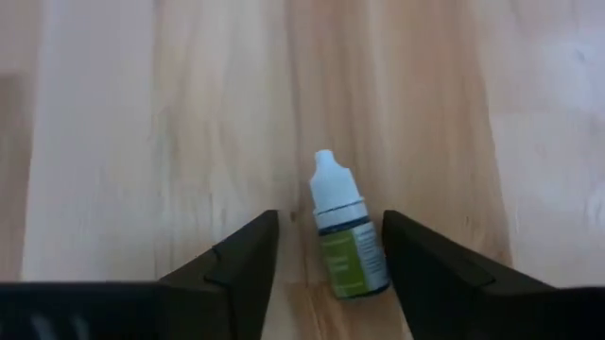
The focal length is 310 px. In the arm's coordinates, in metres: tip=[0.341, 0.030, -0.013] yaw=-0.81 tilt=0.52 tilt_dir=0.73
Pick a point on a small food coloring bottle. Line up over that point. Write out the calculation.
Small food coloring bottle: pixel (344, 247)
Where the gripper would land: (332, 226)
Error right in the image ≈ 0.002 m
Error up in the image ≈ -0.006 m
Image right, in the arm's axes = (cos(yaw), sin(yaw)) = (cos(-0.81), sin(-0.81)) = (0.689, -0.724)
Image up, in the arm's axes = (-sin(yaw), cos(yaw)) = (0.724, 0.689)
Move = error right · image right + error up · image up = 0.002 · (0.689, -0.724) + (-0.006) · (0.724, 0.689) = (-0.003, -0.006) m
New position = tip + move = (0.341, 0.030) + (-0.003, -0.006) = (0.338, 0.024) m
Length of the move = √((-0.003)² + (-0.006)²) = 0.007 m
Lined up before the move (within 0.02 m)? 0.007 < 0.02, so yes
